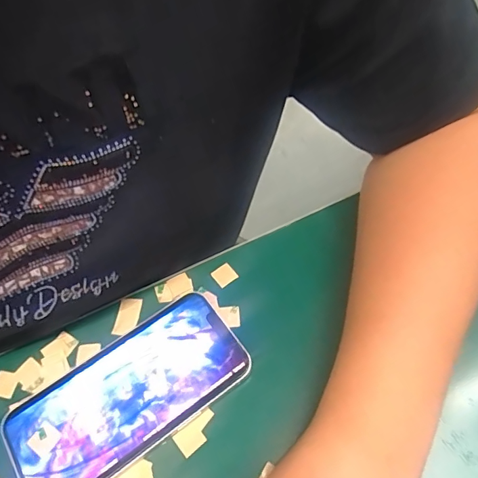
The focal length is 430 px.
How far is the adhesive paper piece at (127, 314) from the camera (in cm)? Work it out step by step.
Edges: (132, 298), (121, 335)
Physical size: about 2.8 cm
Size in the image = sqrt((132 - 121)^2 + (335 - 298)^2) = 39 px
Distance from the camera = focal length * physical size / size in the image = 430 * 2.8 / 39 = 30.9 cm
